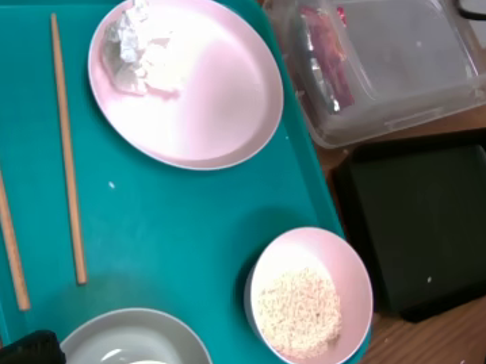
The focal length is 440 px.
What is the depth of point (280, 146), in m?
0.459
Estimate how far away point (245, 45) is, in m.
0.459
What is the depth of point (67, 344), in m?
0.291
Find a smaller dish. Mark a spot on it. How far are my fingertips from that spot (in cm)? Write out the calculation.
Where the fingertips would meet: at (270, 354), depth: about 9.5 cm
Smaller dish: at (307, 249), depth: about 41.8 cm
Ahead = object depth - fingertip depth = 41.8 - 9.5 = 32.3 cm
Right of the fingertips: about 3.2 cm
Down from the fingertips: about 1.5 cm
Total distance = sqrt(ahead^2 + right^2 + down^2) = sqrt(32.3^2 + 3.2^2 + 1.5^2) = 32.5 cm
